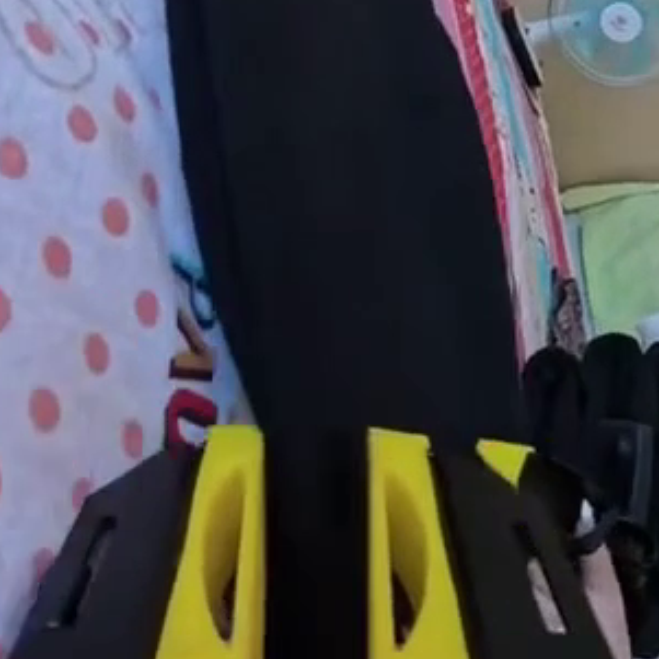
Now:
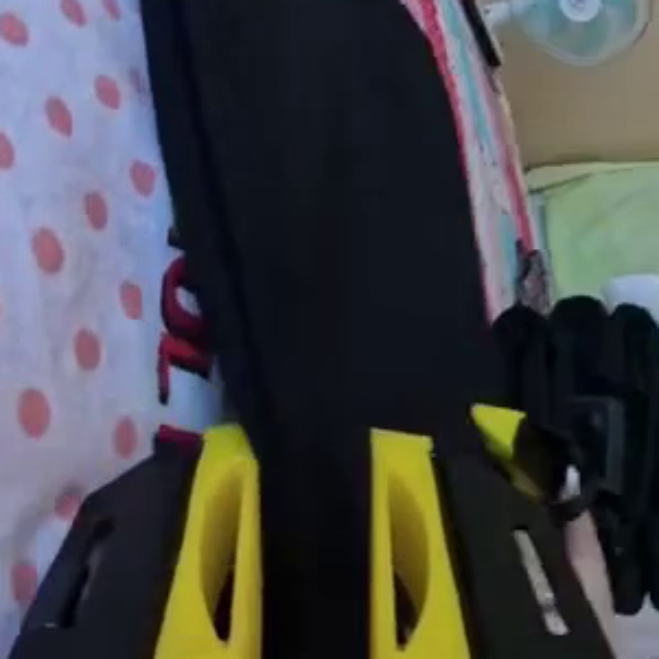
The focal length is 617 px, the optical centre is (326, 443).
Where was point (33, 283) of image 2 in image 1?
[44, 449]
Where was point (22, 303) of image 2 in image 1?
[34, 474]
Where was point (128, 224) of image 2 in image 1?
[143, 359]
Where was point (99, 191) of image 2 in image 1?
[112, 329]
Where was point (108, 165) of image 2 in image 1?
[121, 297]
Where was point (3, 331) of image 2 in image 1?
[14, 508]
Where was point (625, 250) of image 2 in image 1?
out of view
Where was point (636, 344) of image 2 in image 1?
out of view
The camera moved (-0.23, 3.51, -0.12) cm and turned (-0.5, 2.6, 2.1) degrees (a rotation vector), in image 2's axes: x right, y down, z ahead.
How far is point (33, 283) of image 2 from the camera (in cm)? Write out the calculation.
In image 1: (44, 449)
Lens distortion: too large to triangulate
Estimated depth ~ 11.6 cm
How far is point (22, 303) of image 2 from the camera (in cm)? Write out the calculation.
In image 1: (34, 474)
Lens distortion: too large to triangulate
Estimated depth ~ 11.2 cm
